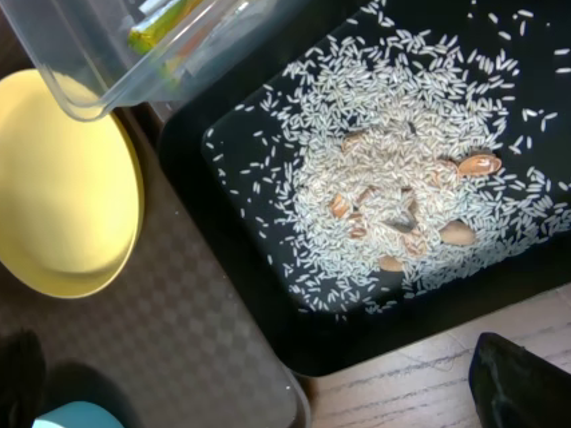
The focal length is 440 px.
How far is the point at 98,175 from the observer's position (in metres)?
0.334

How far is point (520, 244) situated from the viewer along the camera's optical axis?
25.3 cm

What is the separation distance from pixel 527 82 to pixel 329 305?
0.175 meters

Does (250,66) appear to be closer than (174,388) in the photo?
Yes

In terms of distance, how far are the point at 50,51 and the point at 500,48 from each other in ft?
0.774

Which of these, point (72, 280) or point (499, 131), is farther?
point (72, 280)

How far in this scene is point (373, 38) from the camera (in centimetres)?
25.3

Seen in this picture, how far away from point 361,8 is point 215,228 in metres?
0.162

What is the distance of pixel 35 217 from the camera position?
365mm

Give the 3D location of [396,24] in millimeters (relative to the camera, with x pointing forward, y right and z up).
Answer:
(248, 62, 106)

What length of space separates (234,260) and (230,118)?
9.6 centimetres

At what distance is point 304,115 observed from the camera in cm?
27.5

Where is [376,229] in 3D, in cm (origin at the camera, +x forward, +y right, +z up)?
(27.4, 5.6, -1.0)

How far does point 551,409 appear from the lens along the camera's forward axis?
7.4 centimetres

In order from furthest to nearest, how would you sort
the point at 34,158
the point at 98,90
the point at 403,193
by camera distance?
the point at 34,158 > the point at 403,193 > the point at 98,90

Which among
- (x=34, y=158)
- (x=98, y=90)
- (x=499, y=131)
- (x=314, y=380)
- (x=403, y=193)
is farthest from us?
(x=34, y=158)

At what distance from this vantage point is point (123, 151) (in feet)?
1.048

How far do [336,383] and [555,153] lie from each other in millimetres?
200

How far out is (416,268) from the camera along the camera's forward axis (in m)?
0.273

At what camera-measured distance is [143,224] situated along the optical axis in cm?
33.2

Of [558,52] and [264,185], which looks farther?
[264,185]

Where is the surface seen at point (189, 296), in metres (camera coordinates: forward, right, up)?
(0.333, -0.075, -0.064)

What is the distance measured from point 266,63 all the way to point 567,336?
0.239m
